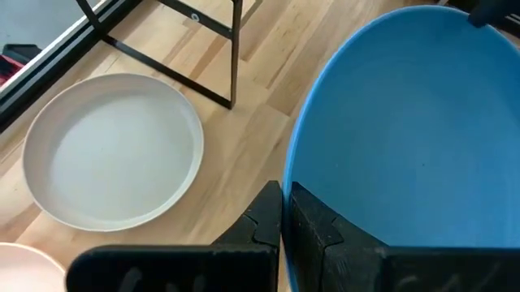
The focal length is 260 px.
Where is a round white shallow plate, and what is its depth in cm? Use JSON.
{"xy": [114, 145], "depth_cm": 30.8}
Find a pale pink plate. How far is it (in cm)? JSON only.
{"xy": [31, 272], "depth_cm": 25.4}
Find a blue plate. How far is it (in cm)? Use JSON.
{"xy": [403, 154], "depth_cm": 14.8}
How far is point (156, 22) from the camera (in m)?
0.38
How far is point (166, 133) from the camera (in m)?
0.32
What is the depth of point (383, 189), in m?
0.14
